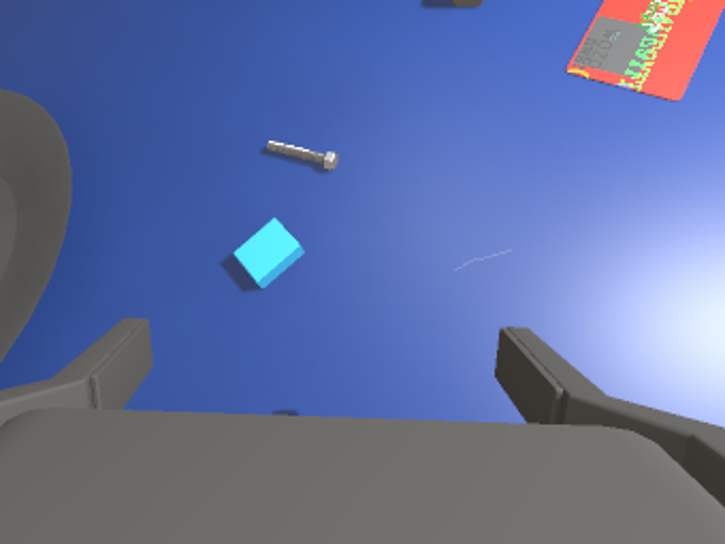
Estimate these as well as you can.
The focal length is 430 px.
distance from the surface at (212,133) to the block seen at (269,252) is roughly 0.103 m
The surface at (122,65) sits 0.286 m from the camera.
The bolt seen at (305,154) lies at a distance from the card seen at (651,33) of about 0.197 m.
